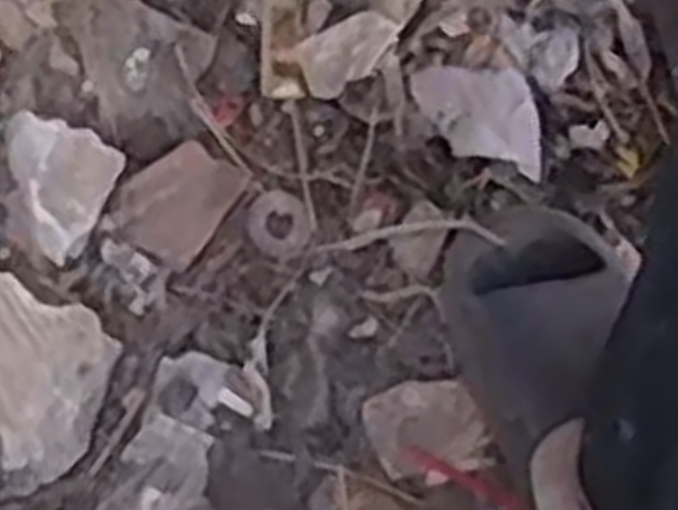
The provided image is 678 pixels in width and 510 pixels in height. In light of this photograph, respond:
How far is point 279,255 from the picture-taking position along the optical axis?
896mm

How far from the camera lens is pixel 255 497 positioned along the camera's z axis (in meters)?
0.852

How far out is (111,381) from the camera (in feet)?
2.827

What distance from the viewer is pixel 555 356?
81.6 centimetres

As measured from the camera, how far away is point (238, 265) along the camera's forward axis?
0.889 m

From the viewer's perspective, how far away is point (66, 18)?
0.949 meters

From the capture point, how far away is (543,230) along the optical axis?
0.864 metres

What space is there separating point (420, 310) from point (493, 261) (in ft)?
0.215

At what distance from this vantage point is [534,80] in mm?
942

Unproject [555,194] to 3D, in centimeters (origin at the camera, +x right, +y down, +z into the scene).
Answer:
(14.5, -4.1, 92.2)

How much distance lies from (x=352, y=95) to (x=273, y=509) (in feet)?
0.896

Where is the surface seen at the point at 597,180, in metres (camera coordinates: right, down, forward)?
(0.175, -0.051, 0.931)

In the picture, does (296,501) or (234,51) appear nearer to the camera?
(296,501)

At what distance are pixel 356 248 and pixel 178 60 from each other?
17.6 cm

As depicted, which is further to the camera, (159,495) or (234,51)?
(234,51)

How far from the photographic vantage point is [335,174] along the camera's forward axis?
923mm

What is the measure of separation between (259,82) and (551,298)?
252mm

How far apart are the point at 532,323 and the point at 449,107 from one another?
163 mm

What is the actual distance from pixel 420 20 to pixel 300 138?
0.116 meters

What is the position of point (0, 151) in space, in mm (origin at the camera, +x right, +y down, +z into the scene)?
(-233, -71, 929)
